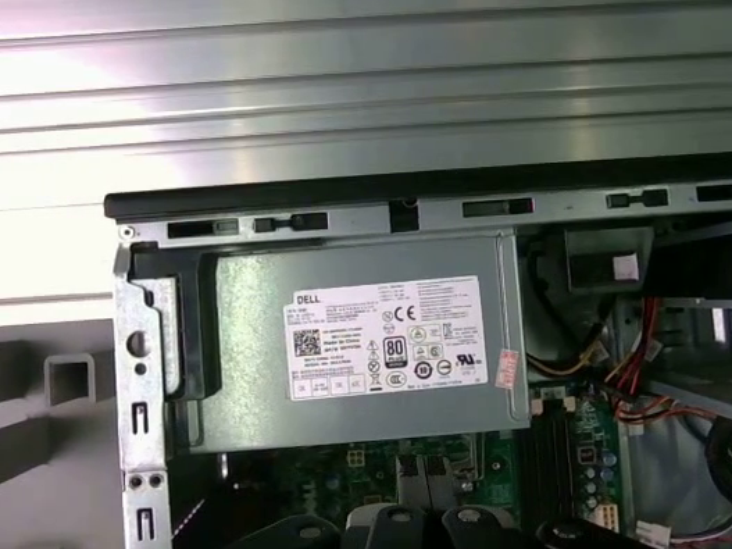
How far from the camera would you say the surface at (352, 484) is? Tell me briefly.

35.0 centimetres from the camera.

Please report the distance between the lens and the surface at (220, 387). Tell me briefly.

21.6 centimetres, roughly.

distance from camera to the surface at (443, 281)? Answer in a sentence.

Its depth is about 21.6 centimetres.

What distance separates the surface at (300, 331) from the camera? Answer in a sentence.

That's 21.7 centimetres.

Looking at this photo, is the surface at (190, 31) farther from the camera than the surface at (307, 414)? Return a boolean.

True

From the camera, how far is the surface at (22, 507)? Answer in a sentence.

I'd say 37.0 centimetres.

Could you work out the distance between the surface at (220, 387) and the surface at (190, 31)? Answer in a sentence.

My estimate is 28.2 centimetres.

